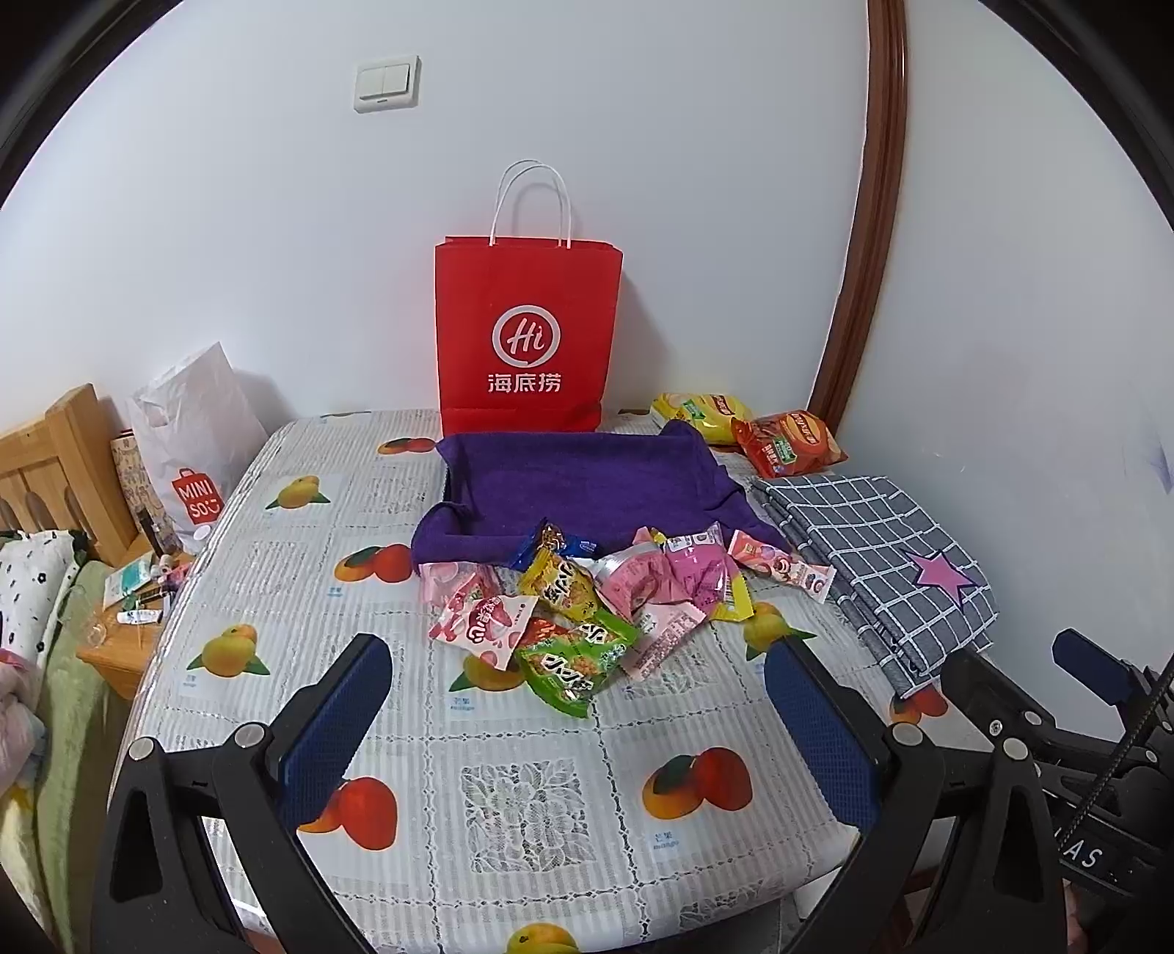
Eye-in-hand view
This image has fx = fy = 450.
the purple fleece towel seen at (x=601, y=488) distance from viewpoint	54.4 cm
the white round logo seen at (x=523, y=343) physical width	8.6 cm
